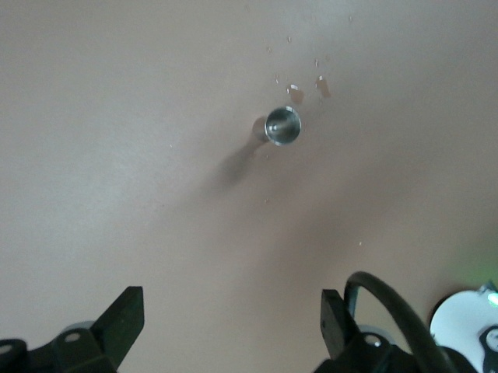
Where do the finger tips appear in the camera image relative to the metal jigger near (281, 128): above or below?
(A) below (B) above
A
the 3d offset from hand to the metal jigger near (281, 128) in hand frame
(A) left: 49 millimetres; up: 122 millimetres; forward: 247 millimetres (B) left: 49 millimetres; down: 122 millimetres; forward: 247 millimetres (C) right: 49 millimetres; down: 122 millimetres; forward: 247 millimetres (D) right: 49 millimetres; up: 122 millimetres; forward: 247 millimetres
D
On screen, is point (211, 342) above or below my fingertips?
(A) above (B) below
B
